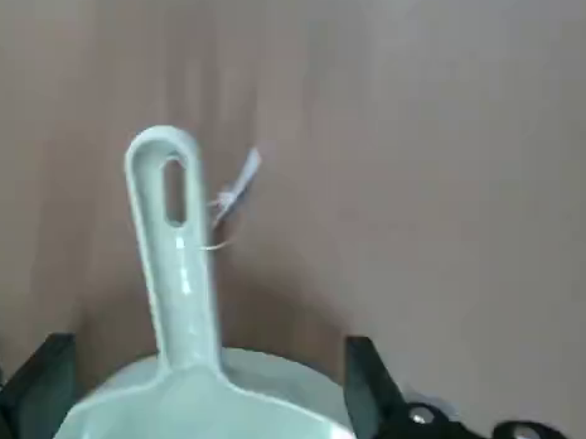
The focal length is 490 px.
the dustpan @ 193,434 forward offset from the jaw tips along the tool axis (cm):
11
L/R of the dustpan @ 193,434 w.r.t. gripper:
left
gripper line to the dustpan @ 193,434, vertical (wrist cam) (cm; count up as positive):
-10
